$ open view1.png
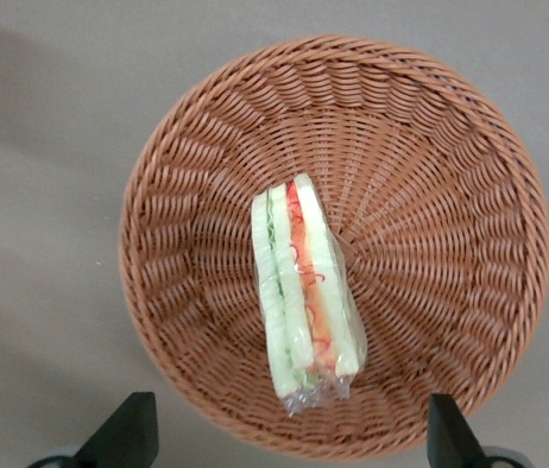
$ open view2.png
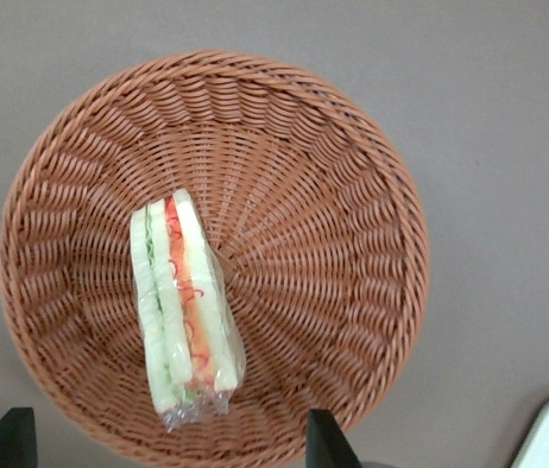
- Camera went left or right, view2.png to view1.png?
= left
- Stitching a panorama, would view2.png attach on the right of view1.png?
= yes
